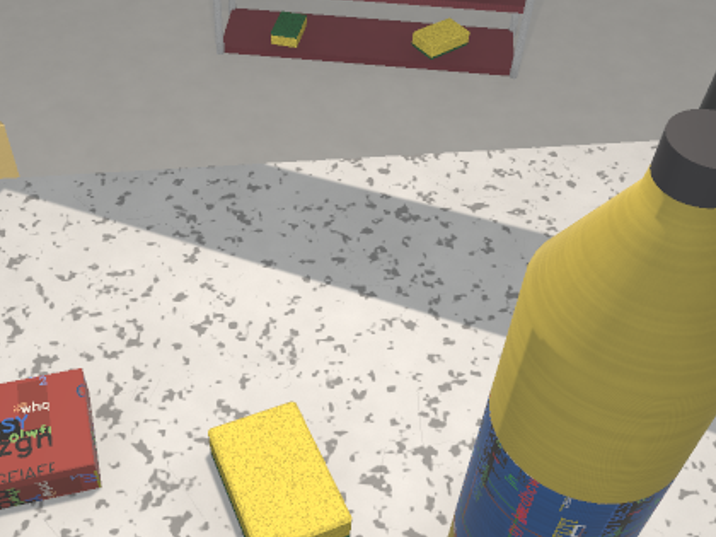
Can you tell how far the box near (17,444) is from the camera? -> 0.520 m
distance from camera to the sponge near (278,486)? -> 0.515 m
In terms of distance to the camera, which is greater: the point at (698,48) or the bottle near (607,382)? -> the point at (698,48)
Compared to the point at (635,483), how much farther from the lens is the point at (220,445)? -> 0.166 m
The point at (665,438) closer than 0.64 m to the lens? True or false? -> true
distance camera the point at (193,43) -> 2.160 m
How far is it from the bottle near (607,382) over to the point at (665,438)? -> 0.041 m
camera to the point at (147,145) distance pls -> 1.899 m
